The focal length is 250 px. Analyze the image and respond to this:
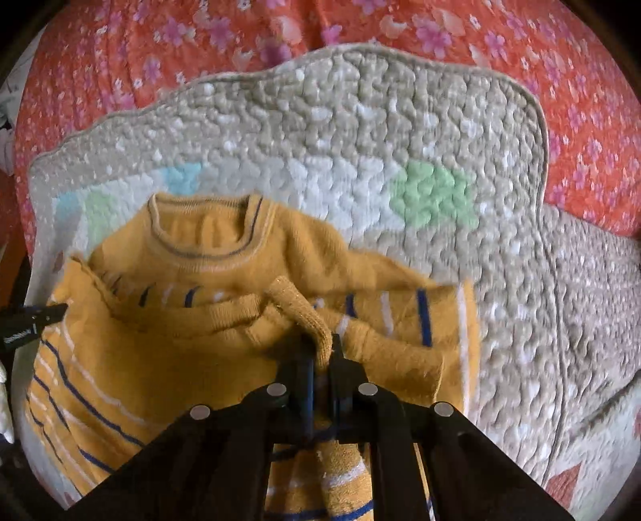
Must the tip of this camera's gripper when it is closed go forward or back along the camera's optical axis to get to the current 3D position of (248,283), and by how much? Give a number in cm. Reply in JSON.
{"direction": "forward", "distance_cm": 4.5}

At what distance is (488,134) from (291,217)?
0.189 metres

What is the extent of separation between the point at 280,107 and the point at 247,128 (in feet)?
0.128

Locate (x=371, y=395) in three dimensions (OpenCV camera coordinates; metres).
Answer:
(0.018, 0.041, 0.075)

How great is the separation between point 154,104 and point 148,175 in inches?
3.35

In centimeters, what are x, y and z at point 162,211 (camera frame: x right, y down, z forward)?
(-15.8, -6.4, 21.1)

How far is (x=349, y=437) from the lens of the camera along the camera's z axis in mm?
68

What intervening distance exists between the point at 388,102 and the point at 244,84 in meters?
0.123

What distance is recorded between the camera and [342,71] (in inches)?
5.75

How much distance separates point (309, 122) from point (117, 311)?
0.731 ft

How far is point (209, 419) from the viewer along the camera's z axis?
0.062 m

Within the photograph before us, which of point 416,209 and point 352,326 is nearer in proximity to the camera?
point 352,326

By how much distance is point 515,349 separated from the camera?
0.132 m

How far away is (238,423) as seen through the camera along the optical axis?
0.062 meters

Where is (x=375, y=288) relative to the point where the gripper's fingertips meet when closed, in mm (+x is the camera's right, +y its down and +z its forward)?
(35, -28, 24)

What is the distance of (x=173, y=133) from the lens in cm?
19.7

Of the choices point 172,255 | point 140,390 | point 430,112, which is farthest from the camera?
point 172,255

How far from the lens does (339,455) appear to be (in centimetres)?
8.1

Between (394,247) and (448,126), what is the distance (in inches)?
4.60

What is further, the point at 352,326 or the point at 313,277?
the point at 313,277

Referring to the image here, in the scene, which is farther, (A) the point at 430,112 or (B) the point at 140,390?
(A) the point at 430,112

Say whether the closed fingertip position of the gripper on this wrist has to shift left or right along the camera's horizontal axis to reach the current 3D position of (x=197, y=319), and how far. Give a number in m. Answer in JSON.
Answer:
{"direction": "left", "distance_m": 0.075}

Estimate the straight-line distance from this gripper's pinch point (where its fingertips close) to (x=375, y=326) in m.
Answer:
0.032

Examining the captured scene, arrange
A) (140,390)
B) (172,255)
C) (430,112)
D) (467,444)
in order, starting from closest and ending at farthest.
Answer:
(467,444) < (140,390) < (430,112) < (172,255)

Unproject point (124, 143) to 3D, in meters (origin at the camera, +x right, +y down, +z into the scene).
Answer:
(-0.231, -0.157, 0.198)

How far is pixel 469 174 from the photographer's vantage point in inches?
7.00

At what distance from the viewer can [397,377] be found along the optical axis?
0.110 meters
